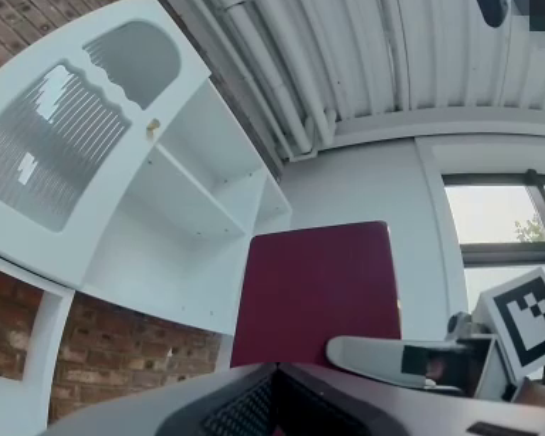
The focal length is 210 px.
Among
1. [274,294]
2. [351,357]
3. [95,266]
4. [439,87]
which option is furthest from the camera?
[439,87]

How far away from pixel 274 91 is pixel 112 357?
4.679 ft

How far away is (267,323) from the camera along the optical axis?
0.598 ft

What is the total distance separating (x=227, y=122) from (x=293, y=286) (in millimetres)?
673

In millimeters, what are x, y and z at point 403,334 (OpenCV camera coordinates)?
(607, 512, 787)

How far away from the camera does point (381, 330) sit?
0.144 m

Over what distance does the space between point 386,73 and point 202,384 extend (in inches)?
74.21

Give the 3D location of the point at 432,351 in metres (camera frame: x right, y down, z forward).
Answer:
(0.105, 0.082, 0.101)

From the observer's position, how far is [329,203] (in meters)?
1.399

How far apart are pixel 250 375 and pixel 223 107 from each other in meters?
0.746

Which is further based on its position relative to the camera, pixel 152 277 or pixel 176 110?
pixel 152 277

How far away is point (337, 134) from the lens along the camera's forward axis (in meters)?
1.562

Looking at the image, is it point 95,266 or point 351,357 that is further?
point 95,266

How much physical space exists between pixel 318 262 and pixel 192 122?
0.720m

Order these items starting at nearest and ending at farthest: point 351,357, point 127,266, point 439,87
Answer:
point 351,357, point 127,266, point 439,87

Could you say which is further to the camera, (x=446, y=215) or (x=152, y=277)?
(x=446, y=215)

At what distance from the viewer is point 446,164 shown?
1.397 meters

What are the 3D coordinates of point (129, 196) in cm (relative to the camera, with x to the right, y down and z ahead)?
(-42.5, -7.7, 58.6)

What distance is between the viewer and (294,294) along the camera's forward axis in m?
0.189

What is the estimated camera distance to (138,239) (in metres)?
0.593

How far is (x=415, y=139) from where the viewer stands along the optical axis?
142.4cm

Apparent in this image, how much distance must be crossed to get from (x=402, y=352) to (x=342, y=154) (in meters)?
1.701

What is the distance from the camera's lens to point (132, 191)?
1.905 feet
